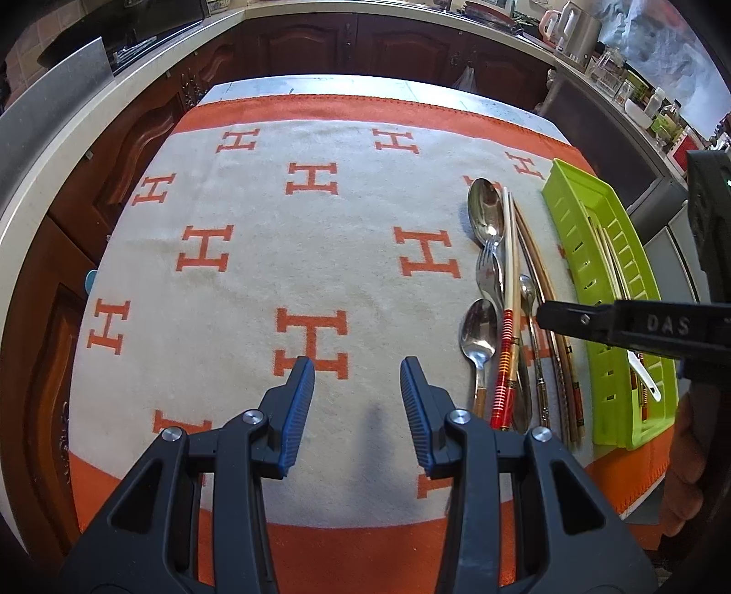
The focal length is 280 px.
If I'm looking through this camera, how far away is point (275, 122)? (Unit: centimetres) 28.2cm
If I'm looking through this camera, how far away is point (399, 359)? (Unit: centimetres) 17.4cm
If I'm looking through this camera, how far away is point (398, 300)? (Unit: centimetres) 19.2cm
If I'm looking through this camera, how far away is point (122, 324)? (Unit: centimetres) 16.3cm
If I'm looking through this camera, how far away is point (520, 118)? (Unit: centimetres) 38.3cm
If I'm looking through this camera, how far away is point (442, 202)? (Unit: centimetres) 24.0cm
